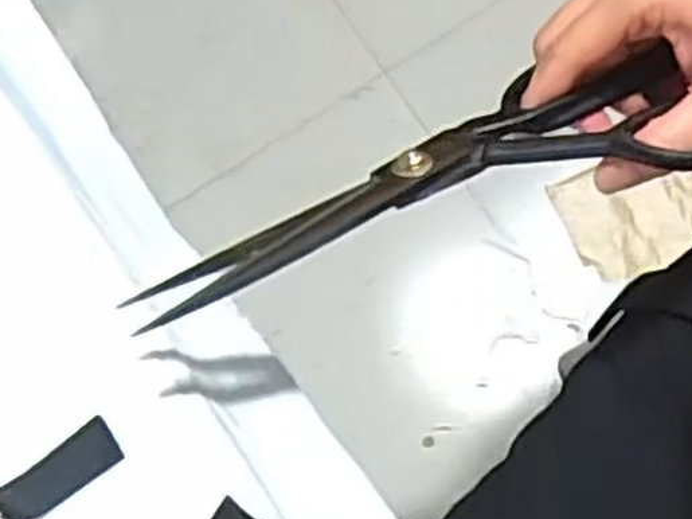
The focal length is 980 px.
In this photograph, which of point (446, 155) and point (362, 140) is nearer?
point (446, 155)

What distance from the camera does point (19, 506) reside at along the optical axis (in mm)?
380

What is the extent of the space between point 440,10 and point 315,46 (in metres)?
0.160

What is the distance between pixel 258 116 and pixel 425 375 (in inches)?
14.73

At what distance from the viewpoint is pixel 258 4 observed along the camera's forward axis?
3.956 ft

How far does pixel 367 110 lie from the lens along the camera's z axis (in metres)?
1.170

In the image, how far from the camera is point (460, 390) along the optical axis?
1085 mm

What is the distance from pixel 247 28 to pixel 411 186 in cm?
88.5

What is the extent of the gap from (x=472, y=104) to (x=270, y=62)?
25.1 cm

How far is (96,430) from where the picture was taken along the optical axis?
1.273 ft

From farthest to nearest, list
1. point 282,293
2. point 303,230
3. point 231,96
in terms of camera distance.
point 231,96 > point 282,293 > point 303,230

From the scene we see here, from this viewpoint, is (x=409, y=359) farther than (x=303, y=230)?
Yes

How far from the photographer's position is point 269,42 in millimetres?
1196

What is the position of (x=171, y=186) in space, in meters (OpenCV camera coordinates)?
(-0.210, -0.091, 1.214)

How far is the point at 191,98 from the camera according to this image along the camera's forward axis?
1199mm

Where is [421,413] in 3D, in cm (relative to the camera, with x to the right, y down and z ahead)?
(8.4, 16.6, 107.9)

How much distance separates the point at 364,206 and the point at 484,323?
29.40 inches

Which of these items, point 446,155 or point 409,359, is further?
point 409,359

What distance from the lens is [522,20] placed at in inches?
45.52

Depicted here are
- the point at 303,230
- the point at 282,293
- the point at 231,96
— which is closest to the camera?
the point at 303,230

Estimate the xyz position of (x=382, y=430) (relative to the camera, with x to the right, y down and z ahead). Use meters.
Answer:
(0.042, 0.183, 1.076)

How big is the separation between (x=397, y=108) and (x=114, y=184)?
28.92 inches

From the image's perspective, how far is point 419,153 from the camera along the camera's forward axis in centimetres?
36.9
